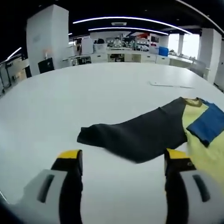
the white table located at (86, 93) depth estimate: 0.411 meters.
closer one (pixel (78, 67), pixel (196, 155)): Pixel (196, 155).
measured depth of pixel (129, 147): 0.193 meters.
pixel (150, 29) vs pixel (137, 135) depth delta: 3.976 meters.
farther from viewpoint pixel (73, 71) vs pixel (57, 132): Pixel (73, 71).
